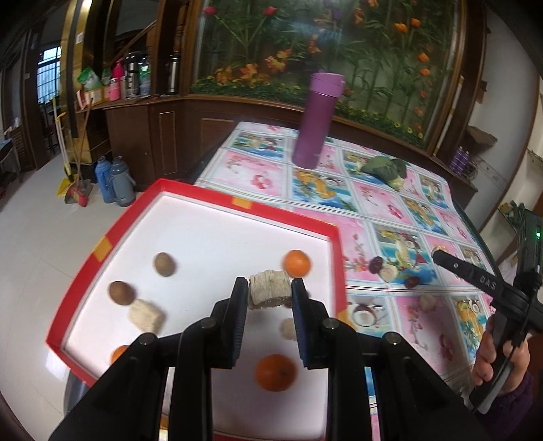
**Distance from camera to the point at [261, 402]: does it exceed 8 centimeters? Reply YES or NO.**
YES.

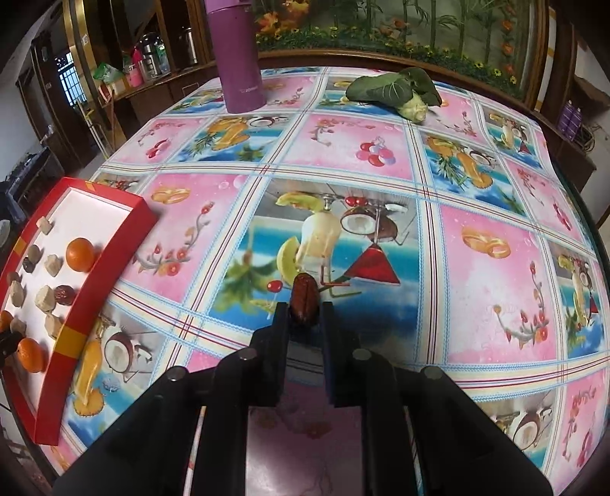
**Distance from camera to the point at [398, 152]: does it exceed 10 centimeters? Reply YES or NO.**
YES.

